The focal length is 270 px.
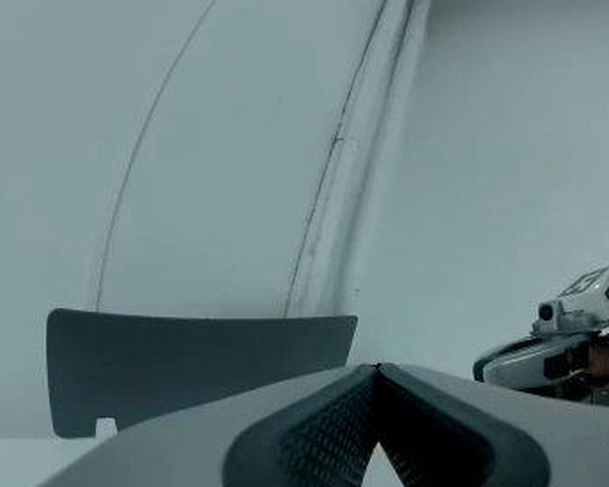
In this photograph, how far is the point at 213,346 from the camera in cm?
54.5

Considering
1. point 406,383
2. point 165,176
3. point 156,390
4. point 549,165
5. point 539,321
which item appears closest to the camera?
point 406,383

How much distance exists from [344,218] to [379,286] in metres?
0.28

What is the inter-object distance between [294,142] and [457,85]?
745mm

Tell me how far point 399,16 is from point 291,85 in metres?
0.68

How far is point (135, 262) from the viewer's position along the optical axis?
1.746 ft

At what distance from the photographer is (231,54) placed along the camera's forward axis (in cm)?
57.1

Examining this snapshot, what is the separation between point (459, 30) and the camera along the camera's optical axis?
3.000 feet

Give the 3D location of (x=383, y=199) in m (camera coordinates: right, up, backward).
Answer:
(0.288, 0.167, -0.953)

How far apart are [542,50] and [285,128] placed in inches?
42.95

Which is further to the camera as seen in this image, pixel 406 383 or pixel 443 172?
pixel 443 172

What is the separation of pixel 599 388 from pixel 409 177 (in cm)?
91.2

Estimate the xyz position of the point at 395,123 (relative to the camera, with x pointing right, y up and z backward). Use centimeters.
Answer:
(34.6, 48.6, -96.4)

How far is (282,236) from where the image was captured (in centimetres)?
79.5

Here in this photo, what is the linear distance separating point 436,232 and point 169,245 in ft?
2.60

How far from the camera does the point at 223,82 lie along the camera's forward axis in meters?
0.58

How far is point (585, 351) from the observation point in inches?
5.56

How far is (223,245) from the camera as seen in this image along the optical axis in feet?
2.21

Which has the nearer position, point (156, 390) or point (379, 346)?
point (156, 390)

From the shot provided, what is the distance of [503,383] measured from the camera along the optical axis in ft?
0.52

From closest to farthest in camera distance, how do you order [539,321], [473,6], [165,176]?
[539,321]
[165,176]
[473,6]

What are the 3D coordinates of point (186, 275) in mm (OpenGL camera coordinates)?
(-271, -72, -616)

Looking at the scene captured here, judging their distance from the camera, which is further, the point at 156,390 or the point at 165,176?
the point at 165,176
